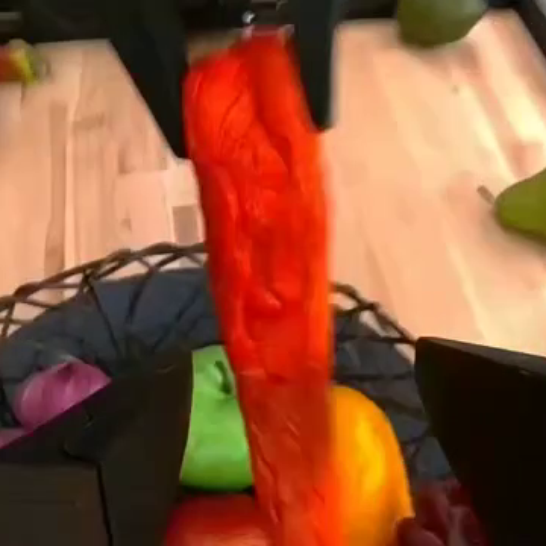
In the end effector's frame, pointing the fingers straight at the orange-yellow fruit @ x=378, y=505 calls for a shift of 5 centimeters right and 13 centimeters down.
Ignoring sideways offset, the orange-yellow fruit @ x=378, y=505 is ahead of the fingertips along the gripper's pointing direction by 9 centimeters.
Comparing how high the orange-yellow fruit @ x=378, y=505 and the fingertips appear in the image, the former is lower.
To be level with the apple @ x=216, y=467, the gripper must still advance 10 centimeters.
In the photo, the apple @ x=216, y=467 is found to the left of the gripper.
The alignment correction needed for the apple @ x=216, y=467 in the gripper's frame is 3 centimeters left and 12 centimeters down.
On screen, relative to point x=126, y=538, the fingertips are higher.
